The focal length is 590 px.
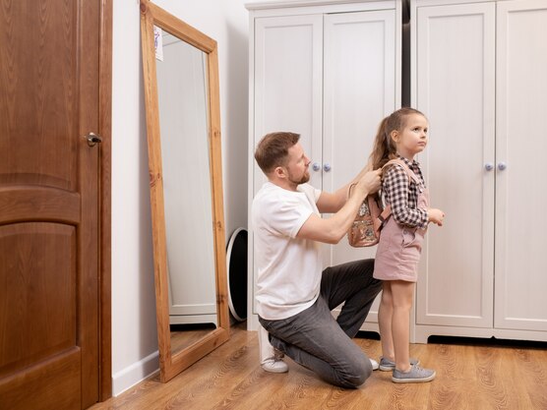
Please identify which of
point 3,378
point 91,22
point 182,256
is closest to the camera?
point 3,378

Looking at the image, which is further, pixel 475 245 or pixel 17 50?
pixel 475 245

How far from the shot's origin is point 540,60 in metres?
2.98

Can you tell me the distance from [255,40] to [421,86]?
944mm

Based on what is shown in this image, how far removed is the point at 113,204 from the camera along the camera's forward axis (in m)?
2.27

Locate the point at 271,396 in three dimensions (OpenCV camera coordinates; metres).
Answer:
(-0.01, 0.72, 2.23)

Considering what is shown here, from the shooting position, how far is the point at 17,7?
1.75m

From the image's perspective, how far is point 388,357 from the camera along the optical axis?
2569mm

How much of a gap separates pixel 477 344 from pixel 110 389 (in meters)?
1.89

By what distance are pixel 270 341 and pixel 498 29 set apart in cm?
192

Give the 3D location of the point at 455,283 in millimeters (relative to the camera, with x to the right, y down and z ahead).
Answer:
(939, 405, 3079)

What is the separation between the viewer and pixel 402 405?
2.13 meters

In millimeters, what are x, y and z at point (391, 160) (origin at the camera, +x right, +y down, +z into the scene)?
(478, -180, 2426)

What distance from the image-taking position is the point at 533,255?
3008 mm

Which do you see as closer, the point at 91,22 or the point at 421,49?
the point at 91,22

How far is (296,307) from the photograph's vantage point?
241 centimetres

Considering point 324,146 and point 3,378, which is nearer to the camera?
point 3,378

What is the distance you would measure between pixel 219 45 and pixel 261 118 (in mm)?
490

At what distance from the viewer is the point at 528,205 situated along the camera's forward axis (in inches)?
118

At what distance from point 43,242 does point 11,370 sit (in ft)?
1.32

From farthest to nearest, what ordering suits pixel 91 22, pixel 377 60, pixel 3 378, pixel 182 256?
pixel 377 60
pixel 182 256
pixel 91 22
pixel 3 378

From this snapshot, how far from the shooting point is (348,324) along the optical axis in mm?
2696

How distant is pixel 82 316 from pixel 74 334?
7 cm
